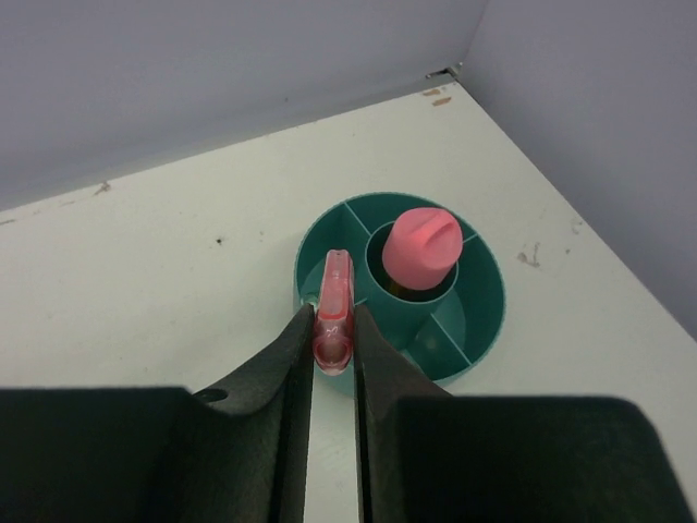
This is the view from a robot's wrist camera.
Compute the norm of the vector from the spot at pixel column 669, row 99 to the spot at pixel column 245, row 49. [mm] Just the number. 407
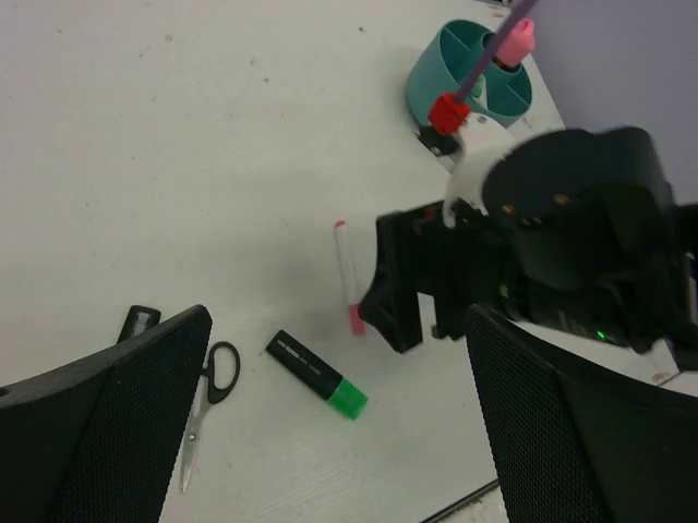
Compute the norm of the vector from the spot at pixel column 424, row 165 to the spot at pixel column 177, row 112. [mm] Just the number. 299
